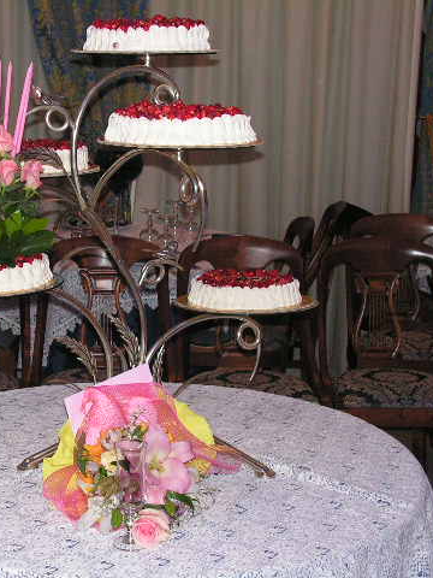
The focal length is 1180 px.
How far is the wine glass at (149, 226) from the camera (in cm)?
475.1
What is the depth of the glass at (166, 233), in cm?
439.2
